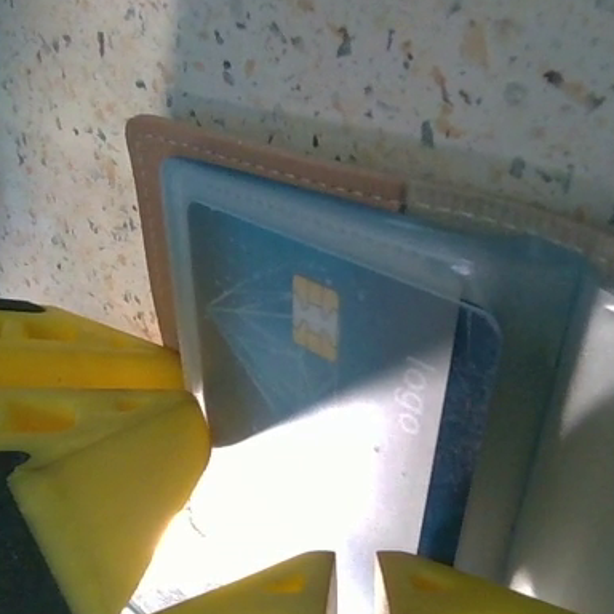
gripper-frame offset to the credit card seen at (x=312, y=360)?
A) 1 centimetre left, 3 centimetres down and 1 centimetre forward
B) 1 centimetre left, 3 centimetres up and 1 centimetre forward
B
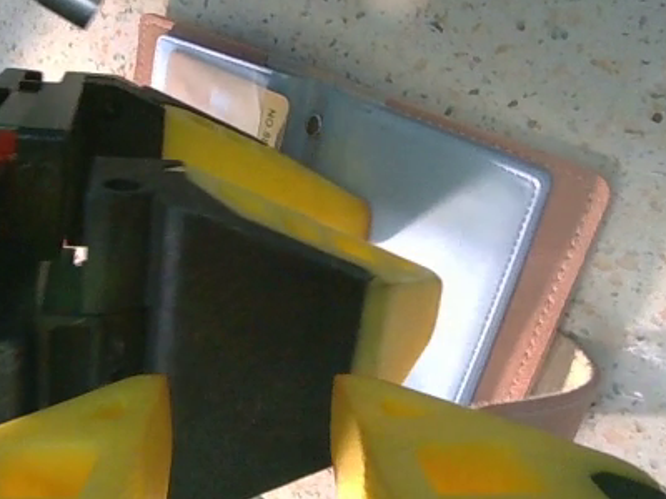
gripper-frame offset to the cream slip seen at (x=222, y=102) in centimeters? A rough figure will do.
1 centimetre left, 0 centimetres up and 12 centimetres forward
